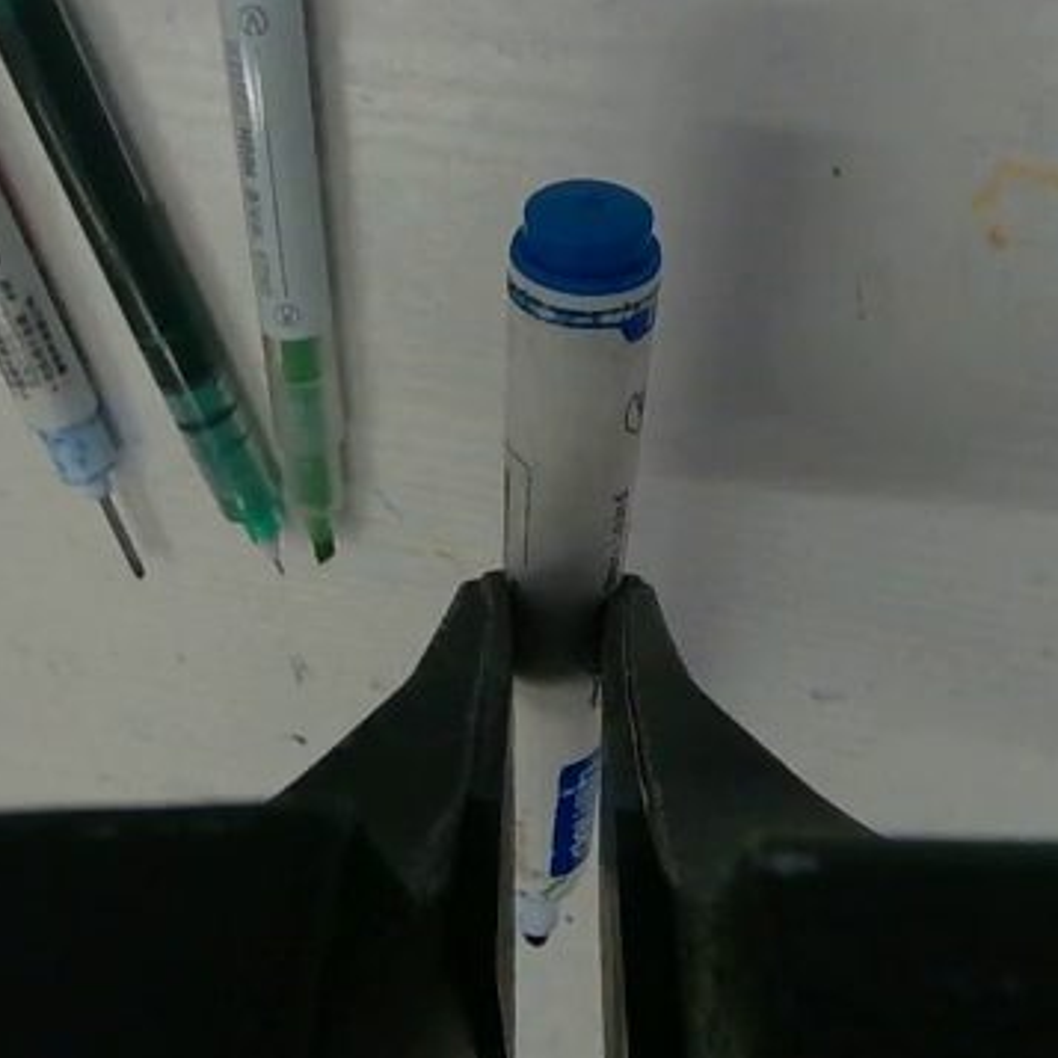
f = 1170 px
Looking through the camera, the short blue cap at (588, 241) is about 0.11 m away.
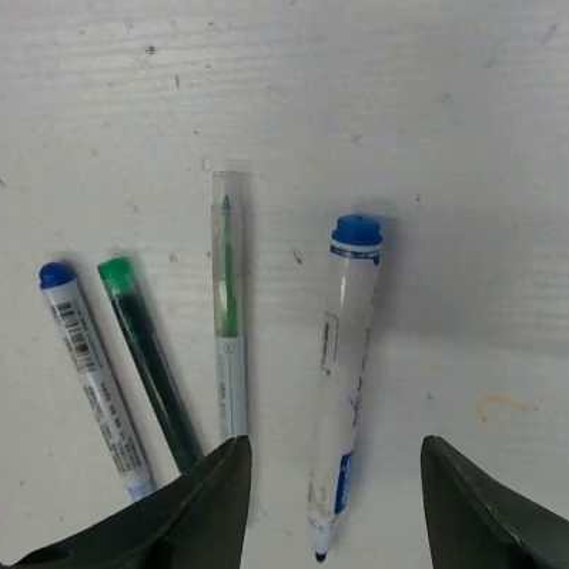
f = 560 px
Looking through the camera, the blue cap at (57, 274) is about 0.19 m away.
